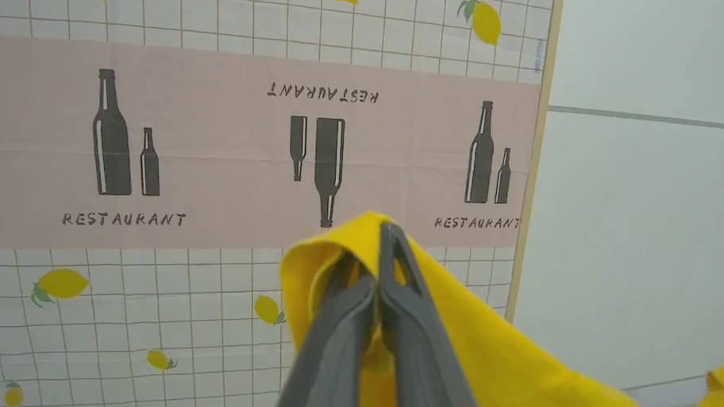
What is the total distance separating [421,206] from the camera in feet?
2.23

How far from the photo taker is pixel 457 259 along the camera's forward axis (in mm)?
717

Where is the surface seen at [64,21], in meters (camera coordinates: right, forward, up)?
(-0.394, 0.500, 0.243)

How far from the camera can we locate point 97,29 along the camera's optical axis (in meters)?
0.51

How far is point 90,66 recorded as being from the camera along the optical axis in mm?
519

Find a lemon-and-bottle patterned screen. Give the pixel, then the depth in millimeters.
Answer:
(171, 137), 563 millimeters

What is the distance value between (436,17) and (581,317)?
883 mm

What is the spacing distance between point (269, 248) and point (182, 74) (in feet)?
0.95

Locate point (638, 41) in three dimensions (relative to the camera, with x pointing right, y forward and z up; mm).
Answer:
(655, 903, 385)

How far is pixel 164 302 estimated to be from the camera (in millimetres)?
615

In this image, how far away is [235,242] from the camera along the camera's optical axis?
618mm

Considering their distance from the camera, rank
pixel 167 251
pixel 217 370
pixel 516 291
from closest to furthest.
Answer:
pixel 167 251 < pixel 217 370 < pixel 516 291

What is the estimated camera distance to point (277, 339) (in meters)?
0.67

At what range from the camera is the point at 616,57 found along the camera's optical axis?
89.9 cm

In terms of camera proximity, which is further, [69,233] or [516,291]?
[516,291]

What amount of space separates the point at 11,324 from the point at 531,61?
94.2 centimetres

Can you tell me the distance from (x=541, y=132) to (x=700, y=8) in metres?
0.66

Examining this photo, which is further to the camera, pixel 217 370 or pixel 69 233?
pixel 217 370
